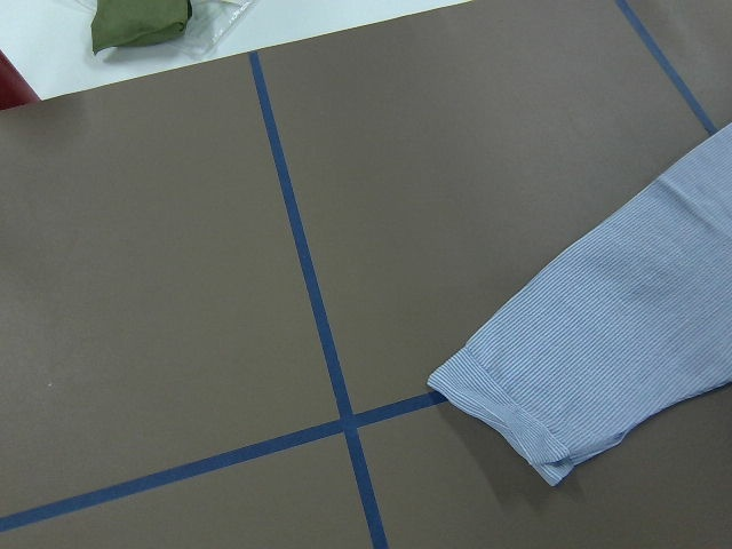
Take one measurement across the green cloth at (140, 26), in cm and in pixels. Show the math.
Actual size ~ 11.2 cm
Opposite edges: (92, 26), (184, 26)
Size in pixels = 184 - 92 = 92 px
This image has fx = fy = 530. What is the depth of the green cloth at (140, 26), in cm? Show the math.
Distance = focal length * actual size / size in pixels = 530 * 11.2 / 92 = 64.5 cm
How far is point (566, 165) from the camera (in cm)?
49.2
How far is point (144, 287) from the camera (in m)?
0.455
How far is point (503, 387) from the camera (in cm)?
40.7
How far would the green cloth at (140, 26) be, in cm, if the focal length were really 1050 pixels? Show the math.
Distance = focal length * actual size / size in pixels = 1050 * 11.2 / 92 = 127.8 cm
